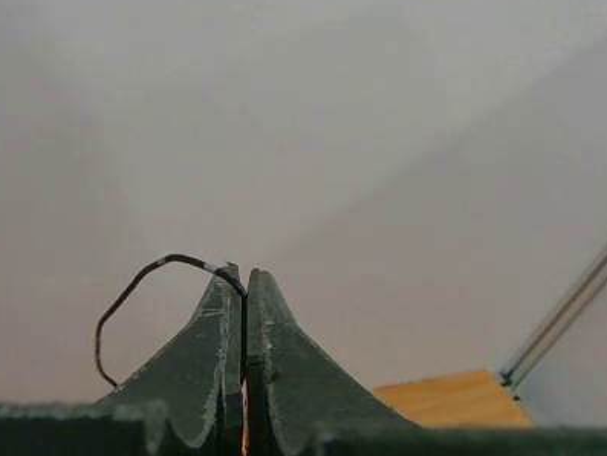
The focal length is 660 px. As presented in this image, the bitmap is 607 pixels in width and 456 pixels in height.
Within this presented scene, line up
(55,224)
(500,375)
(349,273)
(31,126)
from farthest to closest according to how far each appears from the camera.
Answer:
(500,375)
(349,273)
(55,224)
(31,126)

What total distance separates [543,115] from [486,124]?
84 millimetres

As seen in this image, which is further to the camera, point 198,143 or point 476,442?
point 198,143

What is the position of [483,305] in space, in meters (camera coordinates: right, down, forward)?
(0.260, 0.112, 0.991)

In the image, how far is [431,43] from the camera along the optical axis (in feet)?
1.933

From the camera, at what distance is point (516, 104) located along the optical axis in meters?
0.709

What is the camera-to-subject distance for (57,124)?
45.5 centimetres

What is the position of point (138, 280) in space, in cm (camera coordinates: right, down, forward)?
(-15.2, 4.8, 59.8)

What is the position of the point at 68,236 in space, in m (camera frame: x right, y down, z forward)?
(-0.192, 0.007, 0.525)

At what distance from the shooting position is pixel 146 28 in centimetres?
44.3

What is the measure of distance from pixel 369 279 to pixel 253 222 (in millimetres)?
216

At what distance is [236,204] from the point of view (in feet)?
1.966

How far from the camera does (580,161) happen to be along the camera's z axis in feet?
2.794

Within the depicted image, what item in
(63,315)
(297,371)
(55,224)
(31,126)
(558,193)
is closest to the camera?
(297,371)

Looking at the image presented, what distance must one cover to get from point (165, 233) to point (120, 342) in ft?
0.451

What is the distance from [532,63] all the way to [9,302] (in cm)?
54.6

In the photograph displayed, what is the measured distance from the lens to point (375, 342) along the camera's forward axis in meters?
0.898

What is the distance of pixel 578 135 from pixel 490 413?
0.473 m

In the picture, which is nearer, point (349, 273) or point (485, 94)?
point (485, 94)

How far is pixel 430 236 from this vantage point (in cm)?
79.5

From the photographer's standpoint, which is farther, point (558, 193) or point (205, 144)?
point (558, 193)

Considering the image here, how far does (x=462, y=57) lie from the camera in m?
0.621

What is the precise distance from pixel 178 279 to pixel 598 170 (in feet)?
1.907
